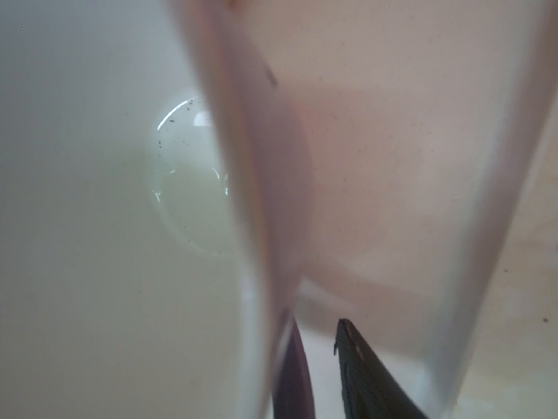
Where along the depth axis is pixel x=455, y=119, counting from the camera in cm?
8.5
Pixel x=488, y=215 closer than 20 cm to the lens?
Yes
Work out how far pixel x=416, y=227 is from the camera's viewpoint. Use cm.
9.6
How far is pixel x=417, y=248 to pixel x=416, y=227 in cm?
0.9
At what distance from the camera does pixel x=354, y=152 appear in cm?
9.4
From this vantage point, how far off is pixel x=417, y=248 in cm?
9.7
Judging from the image, how far is pixel x=306, y=256 from pixel x=488, y=215 in cm?
7.1
distance camera pixel x=389, y=239
Use cm.
9.9
